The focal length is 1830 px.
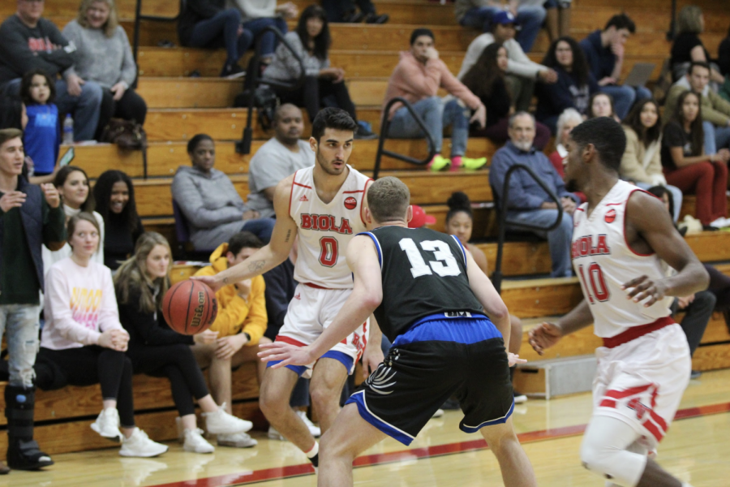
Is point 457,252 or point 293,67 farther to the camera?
point 293,67

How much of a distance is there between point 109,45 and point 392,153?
265 cm

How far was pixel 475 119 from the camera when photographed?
17.6 m

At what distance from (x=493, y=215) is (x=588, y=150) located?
905 cm

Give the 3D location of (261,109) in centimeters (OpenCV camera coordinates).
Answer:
(-95, -123, 1673)

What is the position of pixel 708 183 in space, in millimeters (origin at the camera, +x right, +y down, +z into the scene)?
(3352, -582, 17828)

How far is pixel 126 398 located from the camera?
1087 centimetres

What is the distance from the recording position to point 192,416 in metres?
11.2

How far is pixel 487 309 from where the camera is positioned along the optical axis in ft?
23.2

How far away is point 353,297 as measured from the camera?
22.0 ft

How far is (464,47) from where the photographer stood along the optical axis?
70.7 ft

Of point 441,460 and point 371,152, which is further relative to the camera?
point 371,152

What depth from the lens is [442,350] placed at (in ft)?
21.7

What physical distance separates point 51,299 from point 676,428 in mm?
4065

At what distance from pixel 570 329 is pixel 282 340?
1732mm

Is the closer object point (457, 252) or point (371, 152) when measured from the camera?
point (457, 252)

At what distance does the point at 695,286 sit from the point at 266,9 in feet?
38.2

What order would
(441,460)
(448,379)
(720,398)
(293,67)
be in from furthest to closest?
1. (293,67)
2. (720,398)
3. (441,460)
4. (448,379)

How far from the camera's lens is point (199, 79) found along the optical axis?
1737 centimetres

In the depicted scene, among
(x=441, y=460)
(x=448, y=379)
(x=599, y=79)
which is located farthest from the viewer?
(x=599, y=79)

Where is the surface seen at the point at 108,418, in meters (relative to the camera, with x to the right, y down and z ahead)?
(-1.48, 1.01, 10.54)

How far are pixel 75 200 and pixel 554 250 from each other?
5066 mm

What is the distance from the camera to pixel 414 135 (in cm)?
1755
